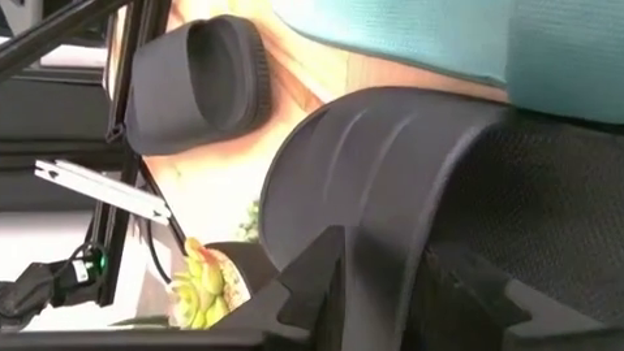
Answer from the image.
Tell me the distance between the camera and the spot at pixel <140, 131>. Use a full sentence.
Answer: The depth of the spot at pixel <140, 131> is 36.6cm.
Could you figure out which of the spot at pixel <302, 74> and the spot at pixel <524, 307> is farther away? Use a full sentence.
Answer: Of the spot at pixel <302, 74> and the spot at pixel <524, 307>, the more distant from the viewpoint is the spot at pixel <302, 74>.
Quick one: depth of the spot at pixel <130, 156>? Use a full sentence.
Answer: The z-distance from the camera to the spot at pixel <130, 156> is 54.3cm.
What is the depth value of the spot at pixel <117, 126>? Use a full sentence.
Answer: The camera sees the spot at pixel <117, 126> at a depth of 54.0cm.
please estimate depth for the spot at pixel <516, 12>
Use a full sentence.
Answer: From where the picture was taken, the spot at pixel <516, 12> is about 7.3cm away.
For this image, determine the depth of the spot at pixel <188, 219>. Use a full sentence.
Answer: The camera depth at the spot at pixel <188, 219> is 45.2cm.
